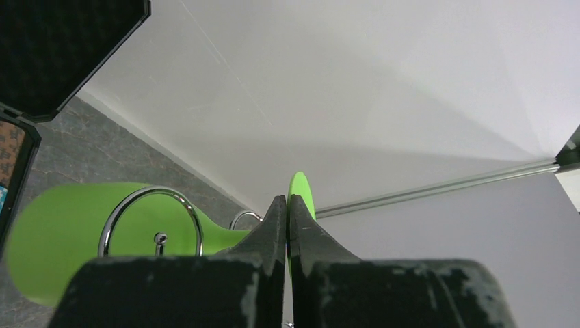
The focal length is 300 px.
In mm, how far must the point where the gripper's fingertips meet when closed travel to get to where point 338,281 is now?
117

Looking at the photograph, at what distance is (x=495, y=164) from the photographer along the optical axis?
0.884 m

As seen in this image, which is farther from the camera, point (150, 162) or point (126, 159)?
point (150, 162)

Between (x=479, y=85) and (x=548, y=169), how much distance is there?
1.635 ft

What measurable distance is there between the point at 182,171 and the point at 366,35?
49.3 cm

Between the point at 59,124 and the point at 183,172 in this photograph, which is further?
the point at 183,172

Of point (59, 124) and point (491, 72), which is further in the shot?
point (491, 72)

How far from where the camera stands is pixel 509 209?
86.4cm

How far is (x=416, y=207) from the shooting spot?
0.966 m

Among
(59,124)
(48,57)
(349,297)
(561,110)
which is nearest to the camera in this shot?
(349,297)

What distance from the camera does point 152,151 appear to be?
61.6 cm

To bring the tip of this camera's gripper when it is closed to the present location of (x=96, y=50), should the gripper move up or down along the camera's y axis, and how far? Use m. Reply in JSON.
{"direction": "up", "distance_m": 0.166}

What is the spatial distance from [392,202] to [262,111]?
60.4 cm

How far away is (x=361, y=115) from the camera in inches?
25.55

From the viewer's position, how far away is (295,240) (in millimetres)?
90

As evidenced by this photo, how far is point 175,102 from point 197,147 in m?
0.148

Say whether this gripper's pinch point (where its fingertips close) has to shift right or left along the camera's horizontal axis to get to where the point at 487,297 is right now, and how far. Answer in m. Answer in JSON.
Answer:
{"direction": "right", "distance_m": 0.023}

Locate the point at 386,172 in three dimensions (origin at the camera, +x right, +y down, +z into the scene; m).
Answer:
(0.273, 0.022, 0.876)

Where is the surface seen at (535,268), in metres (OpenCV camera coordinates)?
(0.644, 0.276, 0.781)

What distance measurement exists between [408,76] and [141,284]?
0.607m

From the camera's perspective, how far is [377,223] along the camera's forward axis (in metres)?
0.993

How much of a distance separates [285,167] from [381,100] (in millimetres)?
316

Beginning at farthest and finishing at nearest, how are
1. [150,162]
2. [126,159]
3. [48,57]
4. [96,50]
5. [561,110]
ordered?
[561,110]
[150,162]
[126,159]
[96,50]
[48,57]

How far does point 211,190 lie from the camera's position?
79.0cm

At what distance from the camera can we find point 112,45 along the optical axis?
0.377 metres

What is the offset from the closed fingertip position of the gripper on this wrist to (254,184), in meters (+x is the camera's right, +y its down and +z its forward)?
(-0.115, 0.038, 0.721)

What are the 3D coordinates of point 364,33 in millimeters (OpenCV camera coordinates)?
(113, -213, 474)
